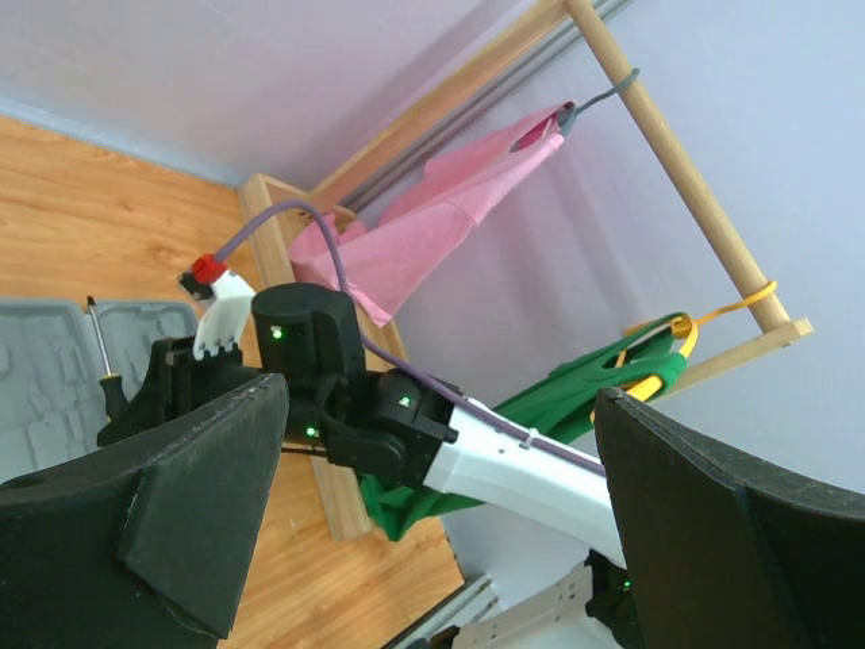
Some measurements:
Prompt: I need to line up with the screwdriver at [112, 381]. How far sideways? Answer in cm.
Response: left by 29.2

Prompt: From where this photo was taken, how far away is the screwdriver at [112, 381]? Answer in cm.
Response: 46.1

